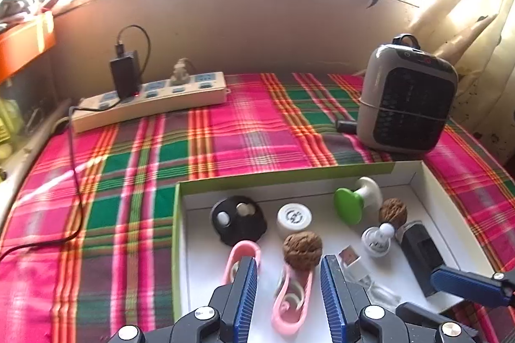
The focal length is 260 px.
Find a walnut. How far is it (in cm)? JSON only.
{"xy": [302, 248], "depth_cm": 17.5}
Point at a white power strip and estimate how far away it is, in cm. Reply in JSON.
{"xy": [207, 89], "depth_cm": 33.6}
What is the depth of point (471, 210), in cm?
25.7
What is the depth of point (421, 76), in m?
0.230
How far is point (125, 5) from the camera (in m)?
0.312
